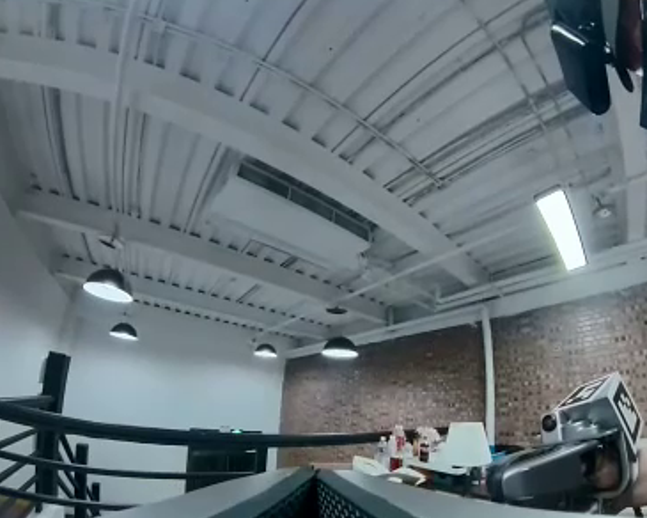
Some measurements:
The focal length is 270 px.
| camera range to pixel (553, 194) | 1.50 meters. |
| lens-to-black railing located at (117, 433) distance | 0.84 meters. |
| camera-to-pixel (396, 309) distance | 4.58 meters. |
| pixel (84, 380) distance from lens | 3.55 meters. |
